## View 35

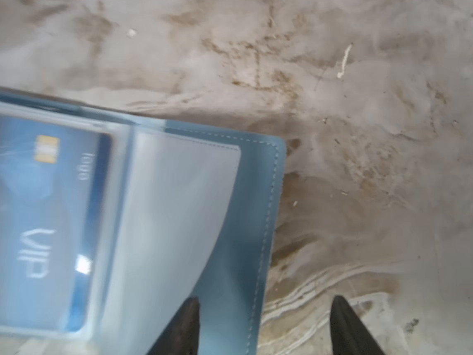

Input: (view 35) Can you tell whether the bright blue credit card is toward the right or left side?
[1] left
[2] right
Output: 1
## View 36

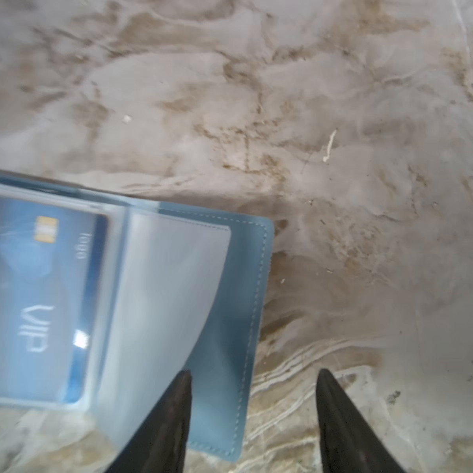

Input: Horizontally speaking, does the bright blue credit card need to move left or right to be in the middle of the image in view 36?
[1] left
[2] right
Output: 2
